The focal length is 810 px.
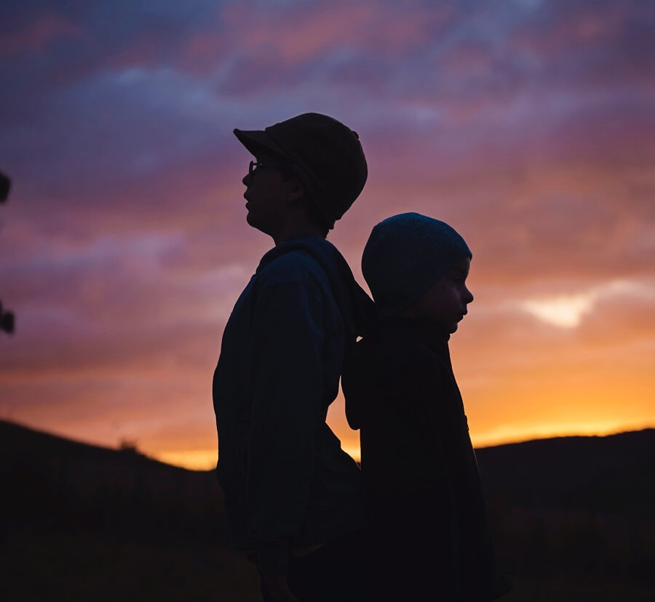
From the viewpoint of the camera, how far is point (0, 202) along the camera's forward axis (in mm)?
13758

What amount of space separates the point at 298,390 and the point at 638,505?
1975cm

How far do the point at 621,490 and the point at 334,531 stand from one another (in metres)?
19.5

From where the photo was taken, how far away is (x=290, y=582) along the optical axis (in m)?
2.92

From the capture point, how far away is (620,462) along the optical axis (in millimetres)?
20719

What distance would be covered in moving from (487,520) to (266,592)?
881mm

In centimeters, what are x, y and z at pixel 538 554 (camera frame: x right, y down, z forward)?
(525, 630, 2000)

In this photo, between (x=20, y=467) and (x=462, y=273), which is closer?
(x=462, y=273)

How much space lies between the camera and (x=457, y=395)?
3.09 m

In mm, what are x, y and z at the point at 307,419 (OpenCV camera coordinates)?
(-70, 415, 2811)

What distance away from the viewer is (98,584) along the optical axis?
52.8ft

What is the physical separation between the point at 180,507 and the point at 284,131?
17981 millimetres

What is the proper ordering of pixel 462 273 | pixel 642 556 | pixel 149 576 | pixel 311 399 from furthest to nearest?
pixel 642 556
pixel 149 576
pixel 462 273
pixel 311 399

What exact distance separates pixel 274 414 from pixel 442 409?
25.8 inches

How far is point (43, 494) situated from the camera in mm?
19328

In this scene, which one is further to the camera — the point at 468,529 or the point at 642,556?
the point at 642,556

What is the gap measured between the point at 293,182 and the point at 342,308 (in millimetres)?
619

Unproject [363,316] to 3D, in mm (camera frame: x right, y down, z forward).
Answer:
(145, 63, 3252)

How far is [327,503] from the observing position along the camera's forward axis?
113 inches

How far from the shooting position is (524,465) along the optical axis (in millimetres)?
21219

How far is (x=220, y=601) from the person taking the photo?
15562mm

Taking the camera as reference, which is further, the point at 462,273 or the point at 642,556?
the point at 642,556

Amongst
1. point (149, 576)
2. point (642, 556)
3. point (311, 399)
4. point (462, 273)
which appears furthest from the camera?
point (642, 556)
